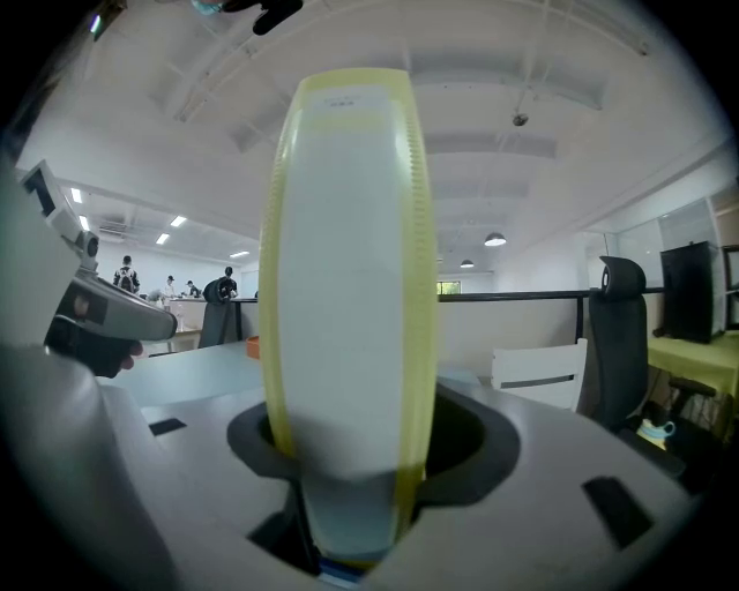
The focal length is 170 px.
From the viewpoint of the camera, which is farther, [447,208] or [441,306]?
[447,208]

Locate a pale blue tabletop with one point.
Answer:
[198, 368]

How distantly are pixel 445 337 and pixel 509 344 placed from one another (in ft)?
0.87

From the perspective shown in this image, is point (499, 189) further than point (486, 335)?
Yes

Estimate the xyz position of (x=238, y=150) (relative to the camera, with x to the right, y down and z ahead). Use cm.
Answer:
(-226.2, -244.0, 205.3)

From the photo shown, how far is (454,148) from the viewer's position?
2.40 metres

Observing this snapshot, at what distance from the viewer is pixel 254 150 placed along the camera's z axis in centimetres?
214.5

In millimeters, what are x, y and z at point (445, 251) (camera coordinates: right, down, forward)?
(2589, -1427, 5649)

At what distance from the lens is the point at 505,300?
0.56 m

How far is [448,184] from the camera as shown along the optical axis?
130.54 inches

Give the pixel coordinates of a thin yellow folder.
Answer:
(348,267)

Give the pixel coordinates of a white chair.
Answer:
(543, 368)

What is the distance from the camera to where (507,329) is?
55.9 cm

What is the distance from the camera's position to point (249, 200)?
2.80m

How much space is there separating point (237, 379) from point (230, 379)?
0.078ft

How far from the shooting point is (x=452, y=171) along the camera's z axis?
2.95 m

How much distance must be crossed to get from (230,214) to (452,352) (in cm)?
389.7

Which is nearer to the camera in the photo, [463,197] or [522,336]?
[522,336]

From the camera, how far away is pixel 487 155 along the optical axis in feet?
7.68

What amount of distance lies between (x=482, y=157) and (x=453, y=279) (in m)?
3.86

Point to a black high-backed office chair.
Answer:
(618, 336)
